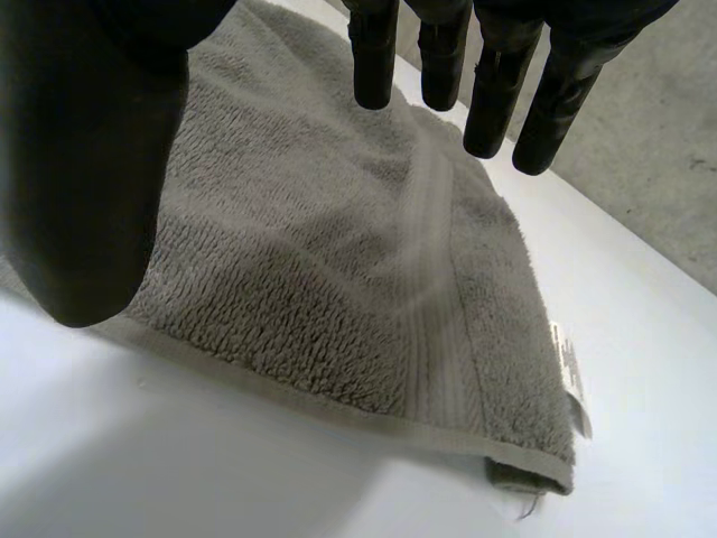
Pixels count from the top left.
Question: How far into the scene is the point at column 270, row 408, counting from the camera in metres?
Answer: 0.148

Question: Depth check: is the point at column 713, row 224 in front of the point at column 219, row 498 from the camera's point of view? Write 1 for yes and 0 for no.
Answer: 0

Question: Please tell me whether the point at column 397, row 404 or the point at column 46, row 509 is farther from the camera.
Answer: point at column 397, row 404

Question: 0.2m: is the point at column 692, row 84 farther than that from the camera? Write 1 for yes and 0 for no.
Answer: 1

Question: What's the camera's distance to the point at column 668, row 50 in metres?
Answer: 0.510

